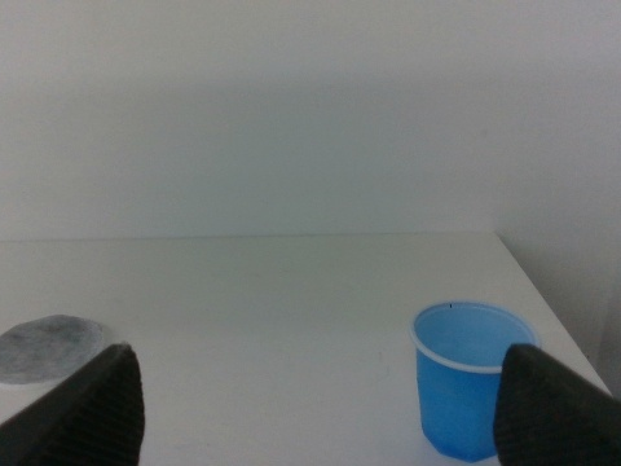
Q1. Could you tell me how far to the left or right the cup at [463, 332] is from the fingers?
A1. 10.1 cm right or so.

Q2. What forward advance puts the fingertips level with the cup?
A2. I'd say 22.0 cm.

